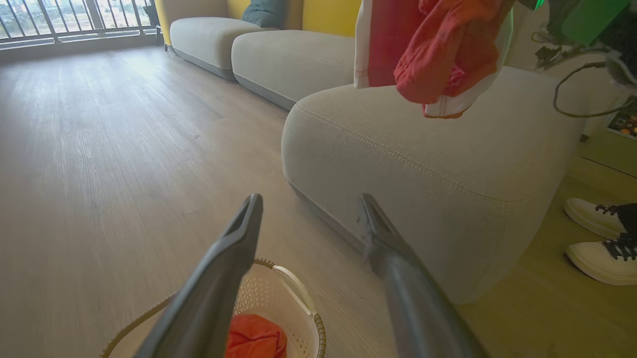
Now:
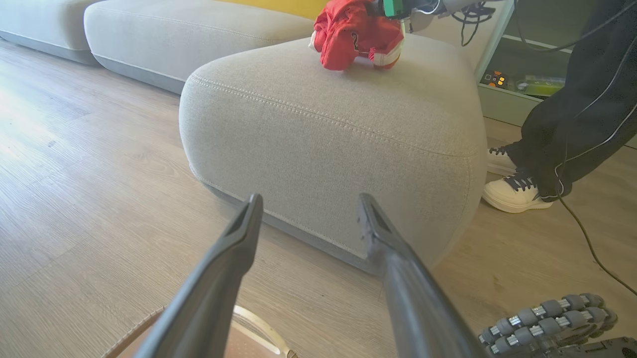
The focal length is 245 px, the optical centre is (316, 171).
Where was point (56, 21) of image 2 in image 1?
[213, 46]
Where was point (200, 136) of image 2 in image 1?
[293, 148]
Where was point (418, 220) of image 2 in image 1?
[450, 250]
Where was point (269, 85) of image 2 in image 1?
[348, 118]
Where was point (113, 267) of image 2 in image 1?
[219, 229]
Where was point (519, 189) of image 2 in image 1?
[619, 257]
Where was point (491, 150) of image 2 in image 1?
[599, 207]
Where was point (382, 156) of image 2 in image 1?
[425, 187]
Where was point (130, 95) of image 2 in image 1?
[253, 107]
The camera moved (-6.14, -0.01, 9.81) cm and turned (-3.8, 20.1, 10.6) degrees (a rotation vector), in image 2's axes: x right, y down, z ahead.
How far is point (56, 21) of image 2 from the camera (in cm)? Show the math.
In image 1: (213, 46)
Lens distortion: too large to triangulate
Depth by eye ≈ 109.6 cm
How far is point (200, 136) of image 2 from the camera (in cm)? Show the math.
In image 1: (293, 148)
Lens distortion: small
Corrected for the turn = (293, 148) rotated by (3.8, -20.1, -10.6) degrees = (193, 142)
Shift in x = 193 - 200 = -7 px, too small to triangulate
Depth by eye ≈ 46.5 cm
